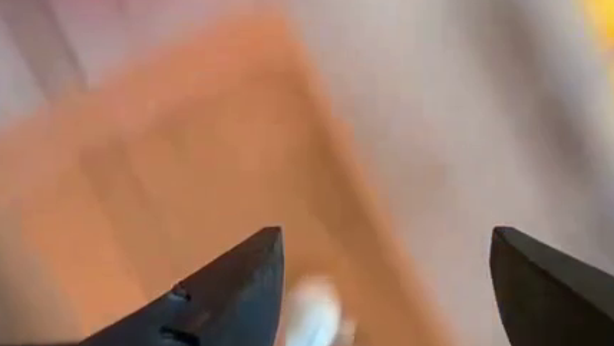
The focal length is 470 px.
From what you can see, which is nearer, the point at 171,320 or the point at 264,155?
the point at 171,320

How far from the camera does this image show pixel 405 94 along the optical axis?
8.98 inches

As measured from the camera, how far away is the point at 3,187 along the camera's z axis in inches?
10.13

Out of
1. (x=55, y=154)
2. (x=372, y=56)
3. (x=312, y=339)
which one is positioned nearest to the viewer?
(x=312, y=339)

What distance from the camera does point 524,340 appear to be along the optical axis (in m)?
0.10

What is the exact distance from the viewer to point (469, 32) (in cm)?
22.1

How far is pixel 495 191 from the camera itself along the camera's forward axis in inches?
8.96

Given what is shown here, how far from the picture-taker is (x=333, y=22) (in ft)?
0.75

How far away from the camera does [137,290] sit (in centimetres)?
25.5

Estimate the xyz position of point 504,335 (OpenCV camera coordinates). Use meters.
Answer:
(0.103, 0.084, 0.235)

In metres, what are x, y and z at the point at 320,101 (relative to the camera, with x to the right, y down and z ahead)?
(0.007, -0.036, 0.233)

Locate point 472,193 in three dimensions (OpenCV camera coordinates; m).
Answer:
(0.084, 0.010, 0.229)

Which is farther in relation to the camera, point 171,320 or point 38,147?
point 38,147

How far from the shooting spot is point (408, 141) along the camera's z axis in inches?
9.07

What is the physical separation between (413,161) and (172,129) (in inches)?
4.81

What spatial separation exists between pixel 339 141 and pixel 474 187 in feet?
0.23

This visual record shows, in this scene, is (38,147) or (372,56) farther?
(38,147)

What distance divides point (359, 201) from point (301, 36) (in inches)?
3.41

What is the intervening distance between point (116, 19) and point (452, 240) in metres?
0.20

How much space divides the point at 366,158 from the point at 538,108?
89 mm

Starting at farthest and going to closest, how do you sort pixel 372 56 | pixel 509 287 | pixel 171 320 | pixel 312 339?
pixel 372 56 → pixel 312 339 → pixel 509 287 → pixel 171 320

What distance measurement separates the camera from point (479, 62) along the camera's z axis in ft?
0.73

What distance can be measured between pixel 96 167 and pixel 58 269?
0.193ft
